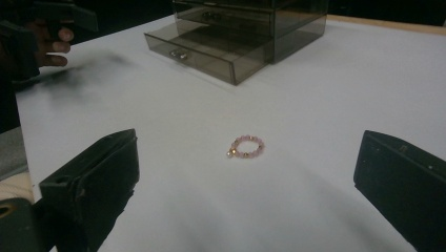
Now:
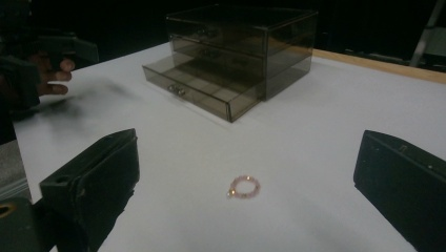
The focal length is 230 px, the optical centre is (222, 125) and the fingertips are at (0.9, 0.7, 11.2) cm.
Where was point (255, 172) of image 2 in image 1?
[258, 132]
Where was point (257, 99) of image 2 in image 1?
[264, 62]
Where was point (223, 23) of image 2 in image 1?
out of view
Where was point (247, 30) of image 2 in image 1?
out of view
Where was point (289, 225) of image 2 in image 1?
[292, 193]
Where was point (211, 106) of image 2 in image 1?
[215, 70]
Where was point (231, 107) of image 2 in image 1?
[235, 68]
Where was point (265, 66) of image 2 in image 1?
[273, 23]
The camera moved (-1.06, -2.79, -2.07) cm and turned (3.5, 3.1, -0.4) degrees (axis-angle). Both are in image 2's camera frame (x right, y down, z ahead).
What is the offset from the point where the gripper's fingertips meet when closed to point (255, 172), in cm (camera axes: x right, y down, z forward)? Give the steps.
Same point in image 1: (258, 132)
Lens distortion: small
Without the rotation = (258, 132) rotated by (-3.5, -3.1, 0.4) degrees = (245, 146)
Shift in y = 146 - 172 = -26 px
Pixels from centre = 146 - 125 = 21 px
Depth = (focal length * move down - pixels from centre * move ahead) / shift = (230 * (-2.79) - 21 * (-2.07)) / (-26) = (-641.7 - (-43.47)) / (-26) = -598.23 / (-26) = 23.0 cm
Right of the camera = (x - centre x) * depth / focal length = (255 - 222) * 23.0 / 230 = 3.3 cm
Down from the camera = (y - centre y) * depth / focal length = (172 - 125) * 23.0 / 230 = 4.7 cm
From the fingertips = (right, down, depth) - fingertips = (3.3, 4.7, 23.0) - (0.9, 0.7, 11.2) = (2.4, 4.0, 11.8) cm
Between the fingers? no
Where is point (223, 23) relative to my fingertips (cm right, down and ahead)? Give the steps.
Same point in image 1: out of view, so can't triangulate
Depth by eye ≈ 33.3 cm
Right of the camera = (x - centre x) * depth / focal length = (223 - 222) * 33.3 / 230 = 0.1 cm
Down from the camera = (y - centre y) * depth / focal length = (23 - 125) * 33.3 / 230 = -14.8 cm
From the fingertips = (right, down, depth) - fingertips = (0.1, -14.8, 33.3) - (0.9, 0.7, 11.2) = (-0.8, -15.5, 22.1) cm
Between the fingers? no
